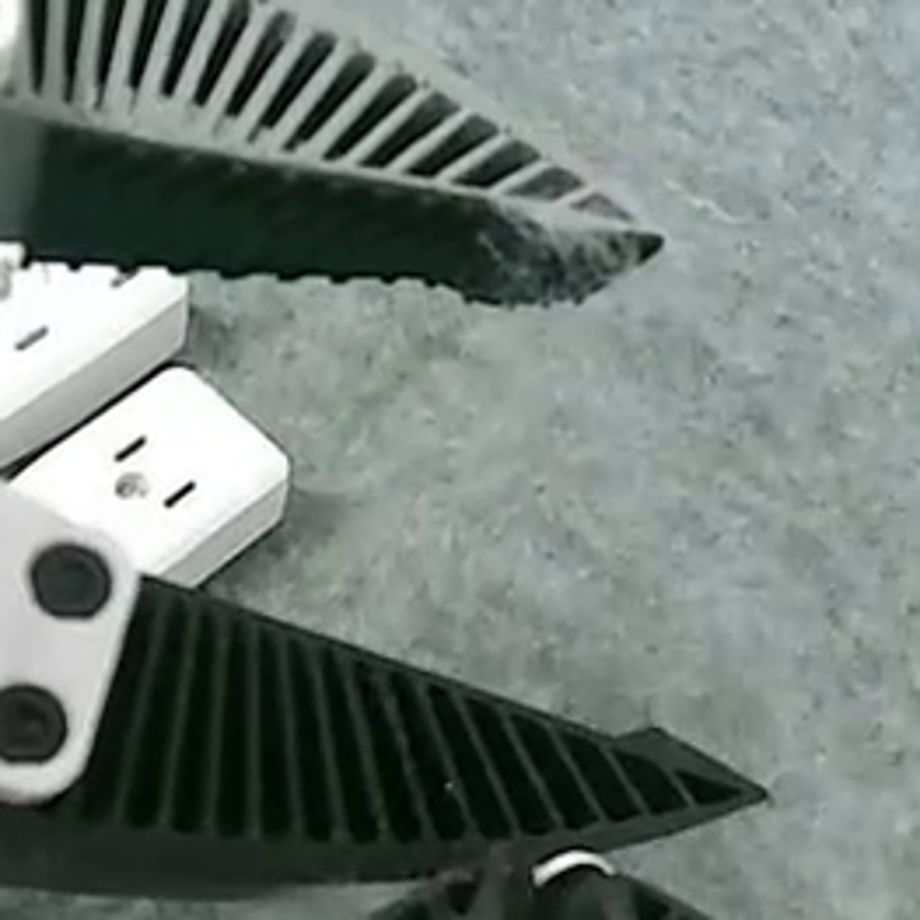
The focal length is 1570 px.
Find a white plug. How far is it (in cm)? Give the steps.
Pixel: (169, 473)
Endpoints: (105, 412), (218, 563)
Size in pixels = √((218 − 105)² + (563 − 412)²) = 189 px
True size ≈ 3.3 cm
Depth = focal length × true size ÷ size in pixels = 1570 × 3.3 ÷ 189 = 27.4 cm
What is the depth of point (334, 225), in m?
0.137
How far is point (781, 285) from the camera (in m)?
0.352
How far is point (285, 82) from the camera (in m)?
0.132
